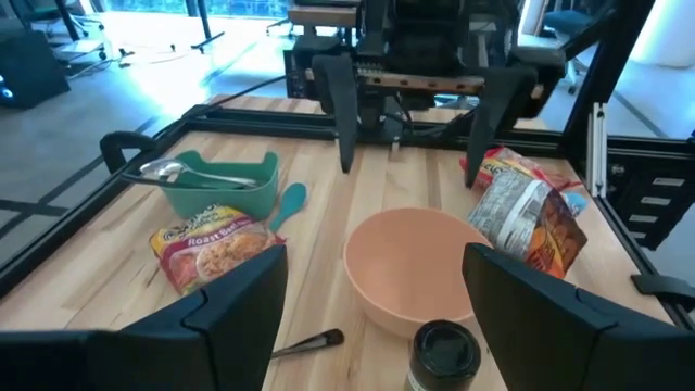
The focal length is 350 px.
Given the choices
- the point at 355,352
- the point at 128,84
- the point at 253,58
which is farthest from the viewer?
the point at 253,58

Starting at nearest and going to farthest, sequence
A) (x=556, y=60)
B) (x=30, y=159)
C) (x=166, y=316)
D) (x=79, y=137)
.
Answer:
(x=166, y=316) < (x=556, y=60) < (x=30, y=159) < (x=79, y=137)

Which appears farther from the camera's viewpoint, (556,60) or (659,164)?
(659,164)

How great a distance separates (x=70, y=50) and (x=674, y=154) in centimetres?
518.5

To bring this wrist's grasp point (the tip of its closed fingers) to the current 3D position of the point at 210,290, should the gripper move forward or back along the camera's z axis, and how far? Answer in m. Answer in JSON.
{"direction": "back", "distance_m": 0.036}

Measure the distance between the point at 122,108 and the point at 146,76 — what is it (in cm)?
80.1

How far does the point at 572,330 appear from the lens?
0.207 ft

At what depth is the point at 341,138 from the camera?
0.233 m

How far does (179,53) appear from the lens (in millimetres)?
4177

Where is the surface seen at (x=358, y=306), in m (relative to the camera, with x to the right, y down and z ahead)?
(0.010, 0.117, 0.382)

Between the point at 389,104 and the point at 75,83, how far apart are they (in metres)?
4.053

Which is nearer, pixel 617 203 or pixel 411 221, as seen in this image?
pixel 411 221

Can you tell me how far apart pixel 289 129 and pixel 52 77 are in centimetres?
370.4

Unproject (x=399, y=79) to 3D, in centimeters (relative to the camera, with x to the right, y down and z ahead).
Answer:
(3.6, -8.6, 25.4)

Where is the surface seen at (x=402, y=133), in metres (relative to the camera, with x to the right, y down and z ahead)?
(0.098, -0.123, 0.656)

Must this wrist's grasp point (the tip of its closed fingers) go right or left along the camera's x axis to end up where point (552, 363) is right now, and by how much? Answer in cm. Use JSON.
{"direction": "right", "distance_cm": 3.0}

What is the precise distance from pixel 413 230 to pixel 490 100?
20.6 cm

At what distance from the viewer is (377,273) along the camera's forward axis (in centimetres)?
41.5

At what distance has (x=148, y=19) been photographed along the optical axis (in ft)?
16.768

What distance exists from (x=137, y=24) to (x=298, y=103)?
217.19 inches

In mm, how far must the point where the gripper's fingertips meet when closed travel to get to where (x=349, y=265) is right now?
237

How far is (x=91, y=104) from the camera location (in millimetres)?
3026

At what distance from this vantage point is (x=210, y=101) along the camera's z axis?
800 mm

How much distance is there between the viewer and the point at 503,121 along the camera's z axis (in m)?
0.239

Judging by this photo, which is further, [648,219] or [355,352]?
[648,219]

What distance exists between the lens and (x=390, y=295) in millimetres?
392

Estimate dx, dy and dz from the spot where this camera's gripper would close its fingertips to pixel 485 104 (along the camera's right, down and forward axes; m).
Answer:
(0.078, -0.080, 0.117)
